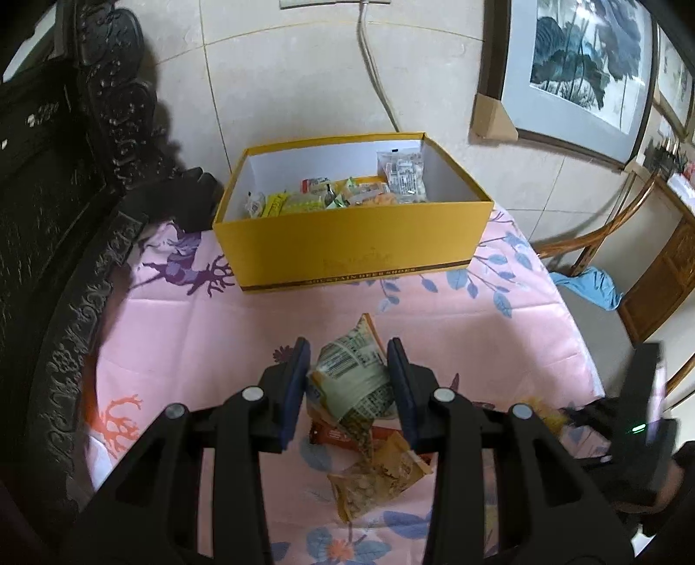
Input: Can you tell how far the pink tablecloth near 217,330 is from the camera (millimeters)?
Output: 307mm
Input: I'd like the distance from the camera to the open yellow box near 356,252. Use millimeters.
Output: 312mm
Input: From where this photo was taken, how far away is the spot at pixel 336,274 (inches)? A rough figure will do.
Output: 13in
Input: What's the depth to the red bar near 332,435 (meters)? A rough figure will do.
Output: 0.22m
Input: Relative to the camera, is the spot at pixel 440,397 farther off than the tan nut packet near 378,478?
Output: no
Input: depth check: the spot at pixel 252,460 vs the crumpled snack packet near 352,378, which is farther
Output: the crumpled snack packet near 352,378
